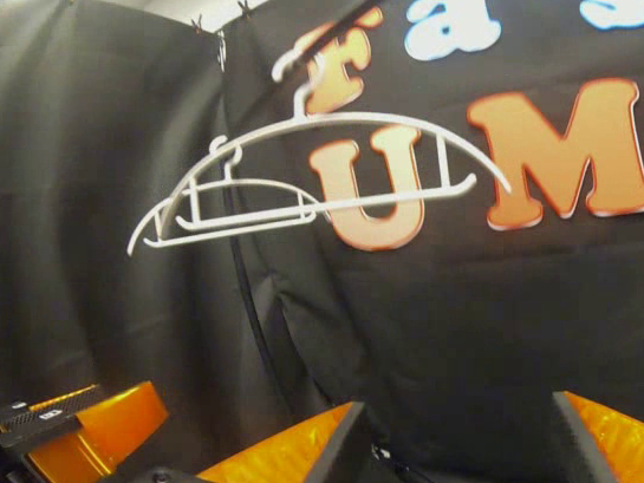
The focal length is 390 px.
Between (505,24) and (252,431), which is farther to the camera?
(252,431)

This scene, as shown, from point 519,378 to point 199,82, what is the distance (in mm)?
1351

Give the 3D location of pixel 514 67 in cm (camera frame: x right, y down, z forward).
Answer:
(37.7, -43.0, 65.9)

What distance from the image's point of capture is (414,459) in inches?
41.26

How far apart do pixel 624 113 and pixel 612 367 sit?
645mm

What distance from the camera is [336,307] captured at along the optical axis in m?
1.103

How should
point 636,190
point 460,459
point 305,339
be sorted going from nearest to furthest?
point 636,190, point 460,459, point 305,339

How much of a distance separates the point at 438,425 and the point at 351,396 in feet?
1.018

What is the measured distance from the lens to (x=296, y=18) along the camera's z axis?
990 mm

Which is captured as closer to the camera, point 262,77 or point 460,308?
point 460,308

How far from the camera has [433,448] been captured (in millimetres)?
986

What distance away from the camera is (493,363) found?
813 millimetres

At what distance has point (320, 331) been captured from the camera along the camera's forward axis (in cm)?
118.0

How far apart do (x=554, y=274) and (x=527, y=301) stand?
0.096 metres

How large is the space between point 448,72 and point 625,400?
98.3 cm

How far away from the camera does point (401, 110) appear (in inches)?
32.98

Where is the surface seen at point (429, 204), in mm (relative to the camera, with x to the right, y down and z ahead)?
(244, -96, 845)

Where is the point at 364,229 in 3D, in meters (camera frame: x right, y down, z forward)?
(0.110, -0.035, 0.994)

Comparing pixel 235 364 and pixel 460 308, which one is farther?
pixel 235 364

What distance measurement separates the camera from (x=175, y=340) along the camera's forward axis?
95.1 centimetres

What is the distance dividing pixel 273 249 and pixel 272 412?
0.580 metres

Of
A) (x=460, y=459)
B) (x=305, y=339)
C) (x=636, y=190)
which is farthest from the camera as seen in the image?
(x=305, y=339)

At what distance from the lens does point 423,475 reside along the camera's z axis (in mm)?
1027
